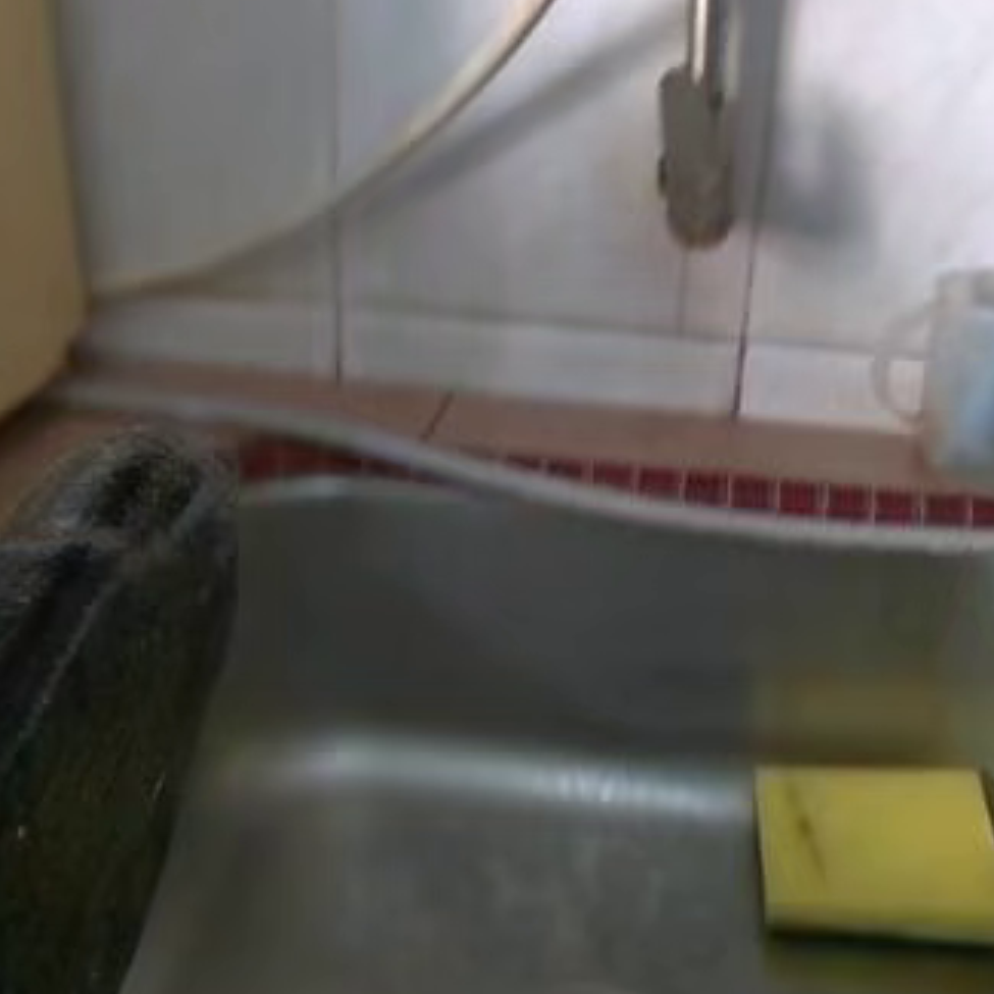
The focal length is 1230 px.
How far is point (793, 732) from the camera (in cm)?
51.9
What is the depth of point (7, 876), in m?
0.06
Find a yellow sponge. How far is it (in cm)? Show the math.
Location: (876, 851)
Edges: (883, 769), (883, 934)
Span in pixels = 934 − 769 = 165 px
Real span ≈ 6.6 cm
Depth = focal length × real span ÷ span in pixels = 1230 × 6.6 ÷ 165 = 49.2 cm
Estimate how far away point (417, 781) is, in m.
0.53
